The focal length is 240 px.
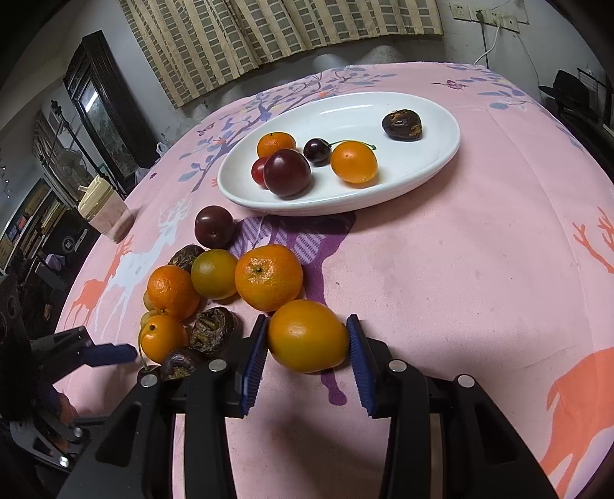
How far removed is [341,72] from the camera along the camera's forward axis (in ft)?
1.511

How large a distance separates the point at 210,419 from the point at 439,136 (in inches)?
10.24

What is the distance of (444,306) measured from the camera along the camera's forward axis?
0.367 feet

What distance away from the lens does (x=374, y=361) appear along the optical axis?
0.082 m

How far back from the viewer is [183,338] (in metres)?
0.142

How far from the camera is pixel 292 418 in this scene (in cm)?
10.4

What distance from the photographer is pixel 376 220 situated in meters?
0.164

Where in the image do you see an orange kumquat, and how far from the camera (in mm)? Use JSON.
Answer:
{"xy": [308, 336], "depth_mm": 101}

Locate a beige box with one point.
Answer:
(102, 209)

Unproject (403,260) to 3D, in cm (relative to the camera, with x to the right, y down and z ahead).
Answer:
(5.8, 0.0, 13.8)

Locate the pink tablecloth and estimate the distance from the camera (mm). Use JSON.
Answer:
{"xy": [461, 269], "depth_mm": 119}

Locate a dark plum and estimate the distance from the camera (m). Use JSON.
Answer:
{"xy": [287, 173], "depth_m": 0.180}

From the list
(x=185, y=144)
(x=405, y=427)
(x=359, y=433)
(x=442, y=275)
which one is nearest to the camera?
(x=405, y=427)

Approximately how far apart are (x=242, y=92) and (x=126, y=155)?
1.012 meters

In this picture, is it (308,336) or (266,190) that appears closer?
(308,336)

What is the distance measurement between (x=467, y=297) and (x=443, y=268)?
2.4 cm

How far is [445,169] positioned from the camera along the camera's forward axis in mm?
169

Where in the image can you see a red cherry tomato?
(259, 171)

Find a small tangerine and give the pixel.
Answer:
[276,145]

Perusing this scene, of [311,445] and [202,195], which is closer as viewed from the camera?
[311,445]

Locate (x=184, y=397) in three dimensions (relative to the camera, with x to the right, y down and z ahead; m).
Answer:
(-0.042, 0.046, 0.063)

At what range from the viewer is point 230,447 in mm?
100

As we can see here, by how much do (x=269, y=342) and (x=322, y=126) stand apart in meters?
0.287
